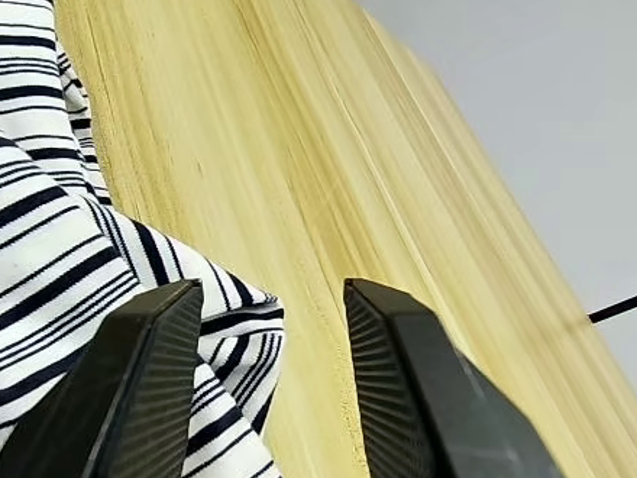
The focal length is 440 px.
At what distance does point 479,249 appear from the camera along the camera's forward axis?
51.1cm

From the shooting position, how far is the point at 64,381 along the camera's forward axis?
0.060 m

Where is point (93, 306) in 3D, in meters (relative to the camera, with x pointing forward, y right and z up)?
(0.110, -0.059, -0.018)

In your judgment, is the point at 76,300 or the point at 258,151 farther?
the point at 258,151

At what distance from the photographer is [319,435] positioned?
183 mm

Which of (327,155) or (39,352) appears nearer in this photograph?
(39,352)

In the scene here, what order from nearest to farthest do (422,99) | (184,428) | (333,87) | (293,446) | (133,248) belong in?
(184,428) < (133,248) < (293,446) < (333,87) < (422,99)

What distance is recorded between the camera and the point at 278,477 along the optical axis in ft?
0.424

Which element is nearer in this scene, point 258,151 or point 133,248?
point 133,248

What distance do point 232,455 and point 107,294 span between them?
0.058 metres

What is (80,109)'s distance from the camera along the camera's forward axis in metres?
0.173

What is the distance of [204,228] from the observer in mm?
201

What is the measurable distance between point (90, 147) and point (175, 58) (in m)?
0.111

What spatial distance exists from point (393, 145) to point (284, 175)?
0.229 meters

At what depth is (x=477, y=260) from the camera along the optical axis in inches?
18.95

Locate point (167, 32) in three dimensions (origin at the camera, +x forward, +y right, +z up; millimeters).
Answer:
(268, -92, 125)

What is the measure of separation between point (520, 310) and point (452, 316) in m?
0.184

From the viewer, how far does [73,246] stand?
11.0cm

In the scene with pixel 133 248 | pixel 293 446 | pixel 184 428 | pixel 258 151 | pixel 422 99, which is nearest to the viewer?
pixel 184 428

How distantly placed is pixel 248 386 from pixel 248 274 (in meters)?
0.071

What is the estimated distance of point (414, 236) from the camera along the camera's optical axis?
387 millimetres

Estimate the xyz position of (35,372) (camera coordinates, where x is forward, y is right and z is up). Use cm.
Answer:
(10.0, -6.9, -3.2)

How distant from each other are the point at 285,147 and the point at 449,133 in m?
0.474
